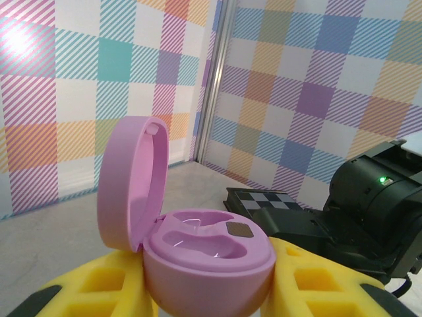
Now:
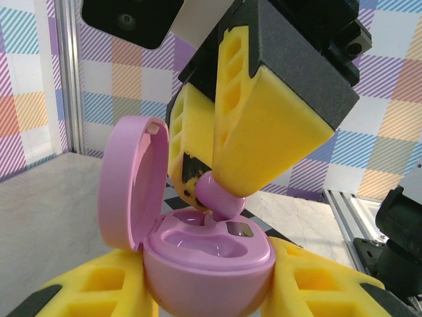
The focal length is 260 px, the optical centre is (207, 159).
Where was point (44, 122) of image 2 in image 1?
[184, 135]
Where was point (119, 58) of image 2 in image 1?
[251, 94]
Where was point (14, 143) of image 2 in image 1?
hidden
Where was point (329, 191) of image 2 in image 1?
out of view
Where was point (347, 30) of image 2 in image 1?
moved
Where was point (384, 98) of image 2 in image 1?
out of view
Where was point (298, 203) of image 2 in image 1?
hidden
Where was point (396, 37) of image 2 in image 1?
out of view
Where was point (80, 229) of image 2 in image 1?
hidden
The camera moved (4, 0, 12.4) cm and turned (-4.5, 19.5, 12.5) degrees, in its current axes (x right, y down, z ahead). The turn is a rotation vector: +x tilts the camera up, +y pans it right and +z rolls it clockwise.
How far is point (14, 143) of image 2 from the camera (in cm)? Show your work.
In image 1: hidden, so can't triangulate
Depth by eye ≈ 60.3 cm
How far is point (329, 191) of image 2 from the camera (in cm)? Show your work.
In image 1: out of view, so can't triangulate
Depth by eye ≈ 68.2 cm
